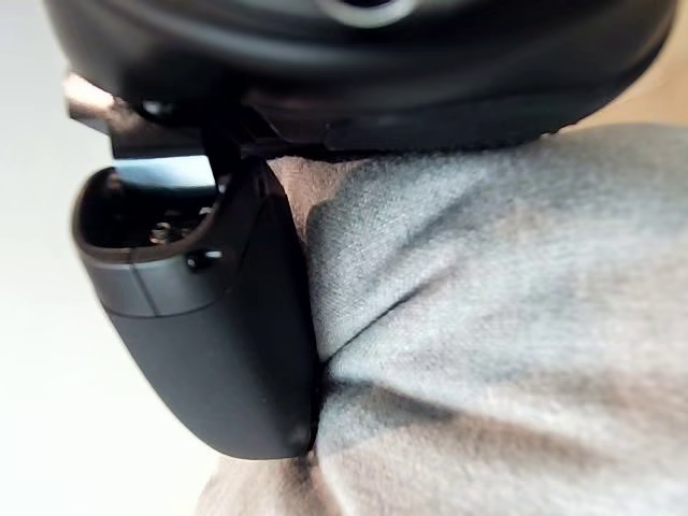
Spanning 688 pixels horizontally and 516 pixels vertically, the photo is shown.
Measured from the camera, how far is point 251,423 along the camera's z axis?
0.076 m

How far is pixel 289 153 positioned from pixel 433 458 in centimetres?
6.6

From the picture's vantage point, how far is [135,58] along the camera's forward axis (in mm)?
44

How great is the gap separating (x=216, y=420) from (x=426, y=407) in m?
0.050

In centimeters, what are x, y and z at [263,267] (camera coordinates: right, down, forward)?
(-1.7, 0.1, 6.1)

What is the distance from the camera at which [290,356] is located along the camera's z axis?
0.073m

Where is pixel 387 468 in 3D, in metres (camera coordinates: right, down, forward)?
(0.007, 0.041, 0.064)

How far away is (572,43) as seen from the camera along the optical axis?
4.3 centimetres

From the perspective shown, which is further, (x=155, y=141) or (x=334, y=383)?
(x=334, y=383)

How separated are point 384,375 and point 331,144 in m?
0.049

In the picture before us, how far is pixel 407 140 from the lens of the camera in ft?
0.201

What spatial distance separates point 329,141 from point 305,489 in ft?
0.283

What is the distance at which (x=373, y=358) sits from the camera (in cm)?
7.0

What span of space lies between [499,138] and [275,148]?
43 mm

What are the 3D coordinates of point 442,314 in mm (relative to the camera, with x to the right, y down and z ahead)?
(17, 10, 61)

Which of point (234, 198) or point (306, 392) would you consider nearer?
point (234, 198)

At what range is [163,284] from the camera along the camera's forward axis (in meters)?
0.051

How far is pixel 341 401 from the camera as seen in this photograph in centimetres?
7.6

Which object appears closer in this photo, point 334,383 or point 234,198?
point 234,198

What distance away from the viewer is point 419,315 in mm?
63
